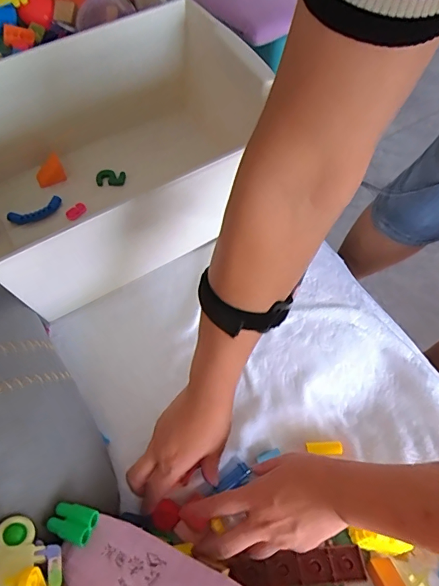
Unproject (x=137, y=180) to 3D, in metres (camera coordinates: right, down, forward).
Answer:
(-0.131, -0.178, 0.661)

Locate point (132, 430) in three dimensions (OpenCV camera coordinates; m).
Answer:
(-0.104, 0.162, 0.500)

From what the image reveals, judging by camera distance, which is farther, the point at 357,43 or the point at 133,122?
the point at 133,122

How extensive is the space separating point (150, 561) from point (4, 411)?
0.615 ft

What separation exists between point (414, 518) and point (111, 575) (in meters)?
0.245

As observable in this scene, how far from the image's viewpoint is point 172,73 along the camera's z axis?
67.6 centimetres

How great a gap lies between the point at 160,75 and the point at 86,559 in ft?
2.152

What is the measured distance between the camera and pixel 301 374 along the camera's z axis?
54.3 centimetres

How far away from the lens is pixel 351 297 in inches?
23.56

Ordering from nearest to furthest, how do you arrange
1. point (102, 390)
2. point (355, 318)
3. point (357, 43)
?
point (357, 43), point (102, 390), point (355, 318)

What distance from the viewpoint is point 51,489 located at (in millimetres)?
390

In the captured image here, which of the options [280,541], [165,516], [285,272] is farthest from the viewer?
[165,516]

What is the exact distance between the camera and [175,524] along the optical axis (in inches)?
18.26

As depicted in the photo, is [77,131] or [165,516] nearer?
[165,516]

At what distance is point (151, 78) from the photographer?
2.188ft

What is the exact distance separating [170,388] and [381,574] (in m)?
0.287

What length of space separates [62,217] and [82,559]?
18.22 inches

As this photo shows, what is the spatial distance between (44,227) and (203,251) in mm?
248

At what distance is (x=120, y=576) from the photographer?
35.4cm

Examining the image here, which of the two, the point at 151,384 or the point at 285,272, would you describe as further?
the point at 151,384

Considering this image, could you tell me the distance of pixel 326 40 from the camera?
0.219 metres

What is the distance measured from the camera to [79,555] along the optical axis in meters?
0.367

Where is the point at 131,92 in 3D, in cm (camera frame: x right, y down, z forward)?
(-14.2, -32.2, 66.6)
